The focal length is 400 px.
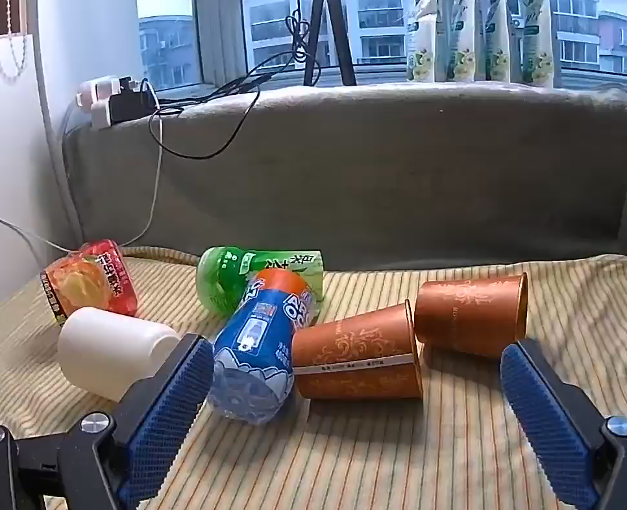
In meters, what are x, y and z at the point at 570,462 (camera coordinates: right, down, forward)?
(0.050, 0.043, 0.060)

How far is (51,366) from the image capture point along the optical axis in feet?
1.11

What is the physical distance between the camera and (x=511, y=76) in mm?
512

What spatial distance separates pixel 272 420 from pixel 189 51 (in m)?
1.19

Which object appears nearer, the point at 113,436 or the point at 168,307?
the point at 113,436

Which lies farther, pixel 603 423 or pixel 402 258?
pixel 402 258

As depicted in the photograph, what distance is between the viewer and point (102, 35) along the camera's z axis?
2.135 feet

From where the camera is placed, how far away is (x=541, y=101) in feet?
1.23

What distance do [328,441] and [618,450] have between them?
222 mm

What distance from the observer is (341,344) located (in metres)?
0.26

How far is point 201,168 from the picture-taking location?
0.51 metres

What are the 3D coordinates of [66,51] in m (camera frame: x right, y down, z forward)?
(-0.471, -0.365, 0.568)

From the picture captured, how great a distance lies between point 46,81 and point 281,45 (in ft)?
2.70

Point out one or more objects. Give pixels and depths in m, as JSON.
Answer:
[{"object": "plain white cup", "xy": [115, 351], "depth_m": 0.267}, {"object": "blue cup", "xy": [260, 351], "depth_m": 0.259}, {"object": "striped cloth", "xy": [352, 505], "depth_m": 0.201}]

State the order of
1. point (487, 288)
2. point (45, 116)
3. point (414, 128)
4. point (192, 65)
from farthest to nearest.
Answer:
1. point (192, 65)
2. point (45, 116)
3. point (414, 128)
4. point (487, 288)

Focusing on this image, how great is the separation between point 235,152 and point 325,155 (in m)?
0.12

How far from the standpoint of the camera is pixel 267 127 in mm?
466

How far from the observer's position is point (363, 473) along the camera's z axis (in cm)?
22.3
